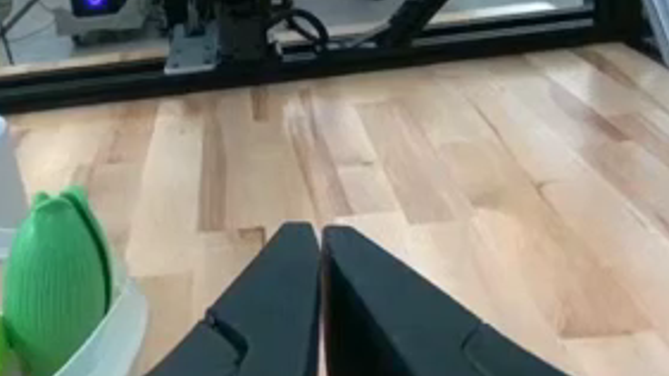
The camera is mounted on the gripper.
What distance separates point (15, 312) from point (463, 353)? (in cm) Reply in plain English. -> The 3D distance between point (15, 312) and point (463, 353) comes to 31.5 centimetres.
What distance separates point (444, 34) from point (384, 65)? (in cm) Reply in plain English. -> The 3D distance between point (444, 34) and point (384, 65) comes to 6.9 centimetres.
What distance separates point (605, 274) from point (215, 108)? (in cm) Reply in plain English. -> The 3D distance between point (605, 274) and point (215, 108) comes to 35.2 centimetres.
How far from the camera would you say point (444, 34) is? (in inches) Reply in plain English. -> The distance between the lens and point (444, 34) is 28.8 inches.
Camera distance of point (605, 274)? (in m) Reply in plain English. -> From the viewpoint of this photo, point (605, 274) is 0.407 metres away.
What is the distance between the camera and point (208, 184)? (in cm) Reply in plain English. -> The range from the camera to point (208, 184) is 52.1 centimetres.
